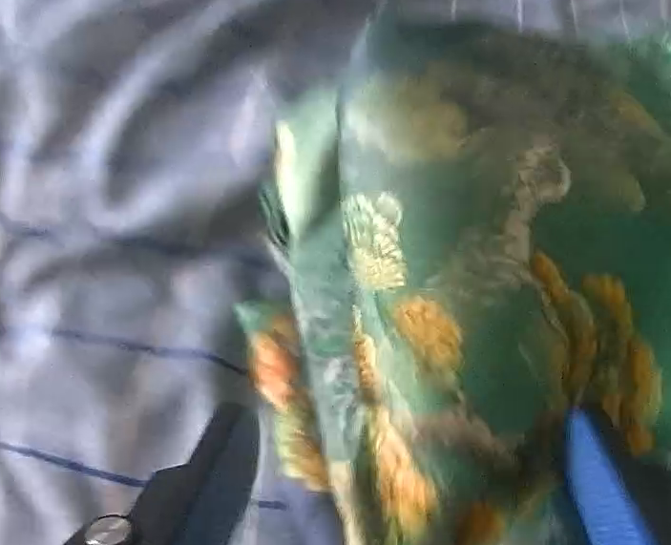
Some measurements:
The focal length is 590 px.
Which has the larger distance to the camera, the surface at [91, 430] or the surface at [0, 29]? Answer in a sentence. Answer: The surface at [0, 29] lies farther out.
The surface at [630, 15] is how far from the surface at [93, 290]? A rough figure will do. Tell me briefly. Answer: roughly 17 inches
Please determine whether the surface at [93, 290] is closer to the camera than the surface at [513, 11]. Answer yes or no. Answer: Yes
From the camera's point of view, is the surface at [240, 326] or the surface at [630, 15] farther away? Tell me briefly. Answer: The surface at [630, 15], by depth.
If you measured straight from the surface at [54, 428] to the surface at [240, 326] with a ruler, what would you get? A rough figure will do. Answer in a sentence. Answer: They're about 3 inches apart.
